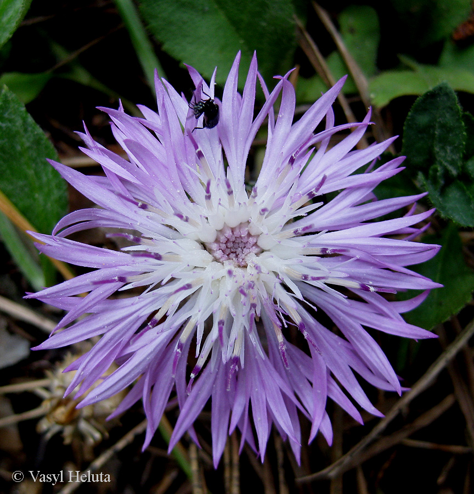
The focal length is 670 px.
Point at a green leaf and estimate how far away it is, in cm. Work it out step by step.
Pixel: (435, 133)
Edge pixels: (426, 173), (439, 84)
Apparent span = sqrt((439 - 426)^2 + (173 - 84)^2) = 90 px
Actual span: about 1.2 cm
Depth = focal length * actual span / apparent span = 670 * 1.2 / 90 = 8.9 cm
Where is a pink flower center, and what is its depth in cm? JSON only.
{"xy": [234, 245], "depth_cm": 8.0}
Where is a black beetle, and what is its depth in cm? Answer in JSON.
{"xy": [207, 111], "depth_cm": 7.8}
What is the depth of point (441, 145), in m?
0.09
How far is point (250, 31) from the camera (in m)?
0.10
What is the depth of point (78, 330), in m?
0.08
